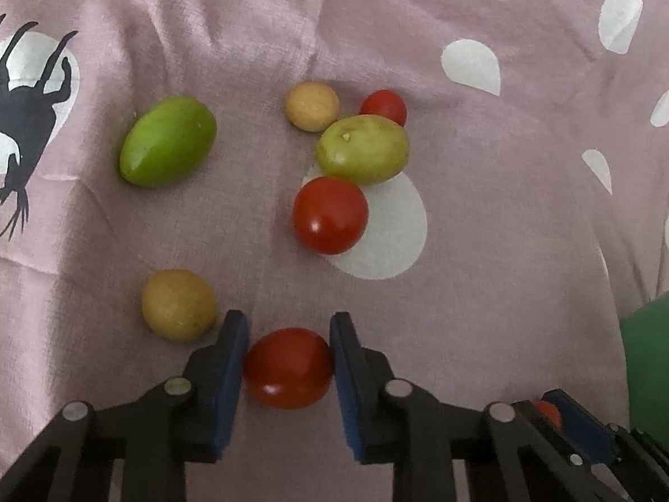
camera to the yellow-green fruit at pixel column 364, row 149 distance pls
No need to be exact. Approximately 14 centimeters
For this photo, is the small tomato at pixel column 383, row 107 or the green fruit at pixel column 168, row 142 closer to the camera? The green fruit
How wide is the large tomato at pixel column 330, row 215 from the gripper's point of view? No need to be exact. Approximately 3 centimeters
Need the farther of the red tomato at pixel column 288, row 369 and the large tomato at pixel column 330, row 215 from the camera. The large tomato
